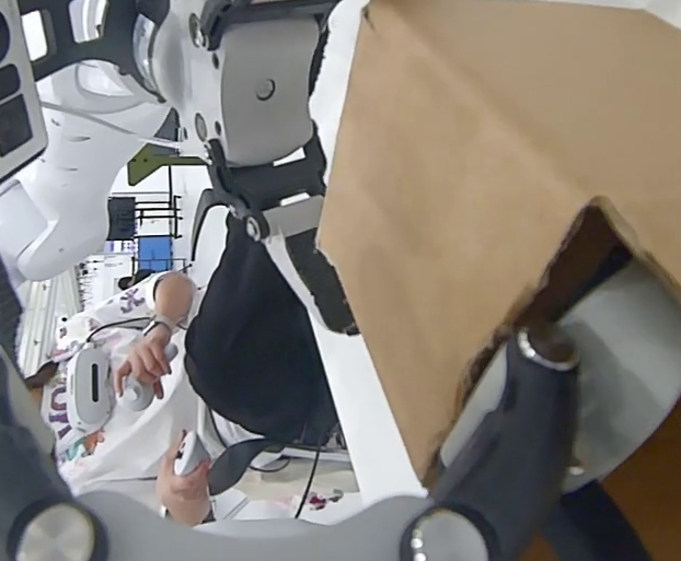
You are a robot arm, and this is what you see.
Q: Estimate the distance between the camera and the carton located at 631,156.
a) 4.9 cm
b) 8.4 cm
A: b)
Q: Tell me how far into the scene the point at 416,381 sits, measured from the camera.
a) 2.4 cm
b) 11.5 cm
c) 5.3 cm
d) 1.1 cm
A: b)
Q: How far from the camera would you say the point at 244,451 is?
a) 54.6 cm
b) 89.6 cm
c) 33.3 cm
A: b)
Q: Where along the depth axis is the point at 673,78, counting from the camera?
a) 5.3 cm
b) 10.7 cm
A: b)
